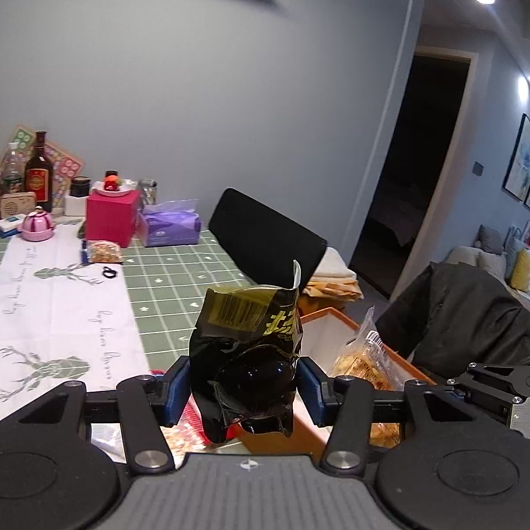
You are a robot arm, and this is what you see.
- Width of the barcode label at (x=233, y=311) please.
- roughly 14 mm
- Need the barcode label at (x=233, y=311)'s length.
- roughly 20 mm
- distance camera the white table runner at (x=55, y=321)
- roughly 493 mm
